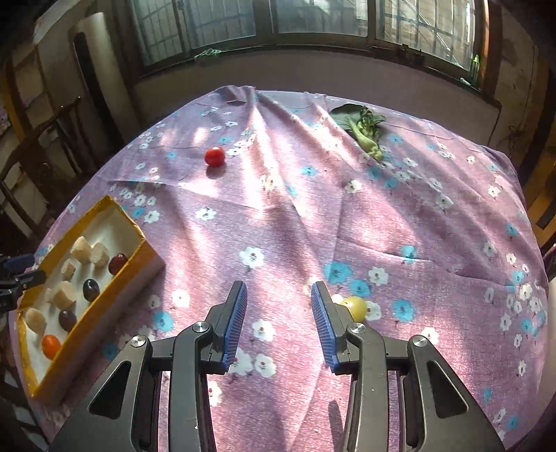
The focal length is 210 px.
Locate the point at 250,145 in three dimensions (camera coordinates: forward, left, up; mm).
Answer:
(321, 42, 138)

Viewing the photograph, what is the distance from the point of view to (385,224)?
0.677ft

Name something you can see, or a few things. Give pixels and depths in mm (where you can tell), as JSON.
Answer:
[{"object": "red cherry tomato", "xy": [214, 155], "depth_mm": 293}, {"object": "purple flowered cloth", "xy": [348, 216], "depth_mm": 226}, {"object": "yellow fruit", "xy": [356, 308], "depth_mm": 148}, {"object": "orange mandarin", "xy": [51, 346]}, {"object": "leafy green vegetable", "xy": [365, 129], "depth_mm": 307}, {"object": "yellow-rimmed box", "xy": [146, 249], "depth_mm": 178}]

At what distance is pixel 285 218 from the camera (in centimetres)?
21.1

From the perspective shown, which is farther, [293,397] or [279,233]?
[279,233]

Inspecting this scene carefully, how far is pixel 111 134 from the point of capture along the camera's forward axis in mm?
1248

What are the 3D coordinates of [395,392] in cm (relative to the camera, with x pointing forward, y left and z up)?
(11.5, -9.6, -12.9)

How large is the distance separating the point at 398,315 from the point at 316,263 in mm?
91

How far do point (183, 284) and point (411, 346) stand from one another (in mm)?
195

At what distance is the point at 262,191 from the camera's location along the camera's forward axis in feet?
0.82

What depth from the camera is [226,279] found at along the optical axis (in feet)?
0.62

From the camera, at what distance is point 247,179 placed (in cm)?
27.6

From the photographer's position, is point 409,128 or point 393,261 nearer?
point 393,261

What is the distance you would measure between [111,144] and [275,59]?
146.8 cm

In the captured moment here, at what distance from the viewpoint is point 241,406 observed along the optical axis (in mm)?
124

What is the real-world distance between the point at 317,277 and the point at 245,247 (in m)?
0.08

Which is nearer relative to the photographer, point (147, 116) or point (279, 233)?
point (279, 233)

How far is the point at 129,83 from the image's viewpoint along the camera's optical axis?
119.2 centimetres
